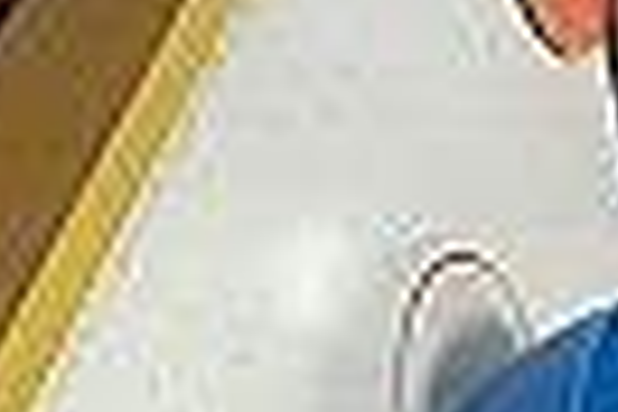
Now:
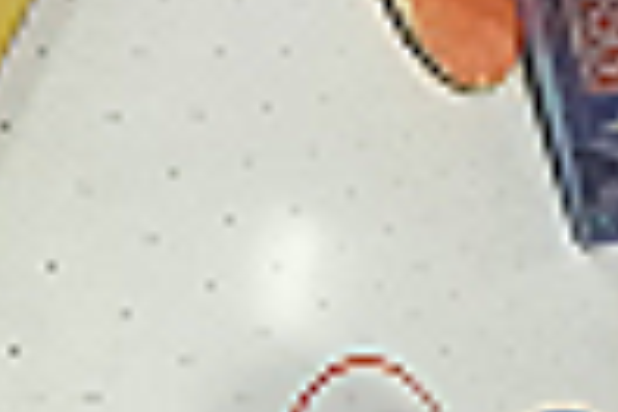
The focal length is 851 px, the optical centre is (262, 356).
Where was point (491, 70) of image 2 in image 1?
[582, 41]
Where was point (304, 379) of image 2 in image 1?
[427, 259]
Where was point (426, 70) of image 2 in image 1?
[532, 32]
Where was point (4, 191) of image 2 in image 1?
[240, 57]
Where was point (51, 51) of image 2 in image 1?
out of view
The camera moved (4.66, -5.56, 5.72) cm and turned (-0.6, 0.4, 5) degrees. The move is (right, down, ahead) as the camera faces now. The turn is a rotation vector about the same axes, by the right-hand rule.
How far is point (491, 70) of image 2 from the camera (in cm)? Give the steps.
Match in image 1: (582, 41)
Lens distortion: small
Corrected for the turn = (582, 41) rotated by (0.6, -0.4, -5) degrees = (547, 5)
Disparity in y = 5 - 70 = -65 px
Pixels from centre = 5 - 356 = -351 px
Depth = (focal length * move down - pixels from centre * move ahead) / disparity = (851 * (-5.56) - (-351) * 5.72) / (-65) = (-4731.56 - (-2007.72)) / (-65) = -2723.84 / (-65) = 41.9 cm
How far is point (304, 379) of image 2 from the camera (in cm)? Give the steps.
Match in image 1: (427, 259)
Lens distortion: small
Corrected for the turn = (427, 259) rotated by (0.6, -0.4, -5) degrees = (412, 236)
Disparity in y = 236 - 379 = -143 px
Pixels from centre = 236 - 356 = -120 px
Depth = (focal length * move down - pixels from centre * move ahead) / disparity = (851 * (-5.56) - (-120) * 5.72) / (-143) = (-4731.56 - (-686.4)) / (-143) = -4045.16 / (-143) = 28.3 cm
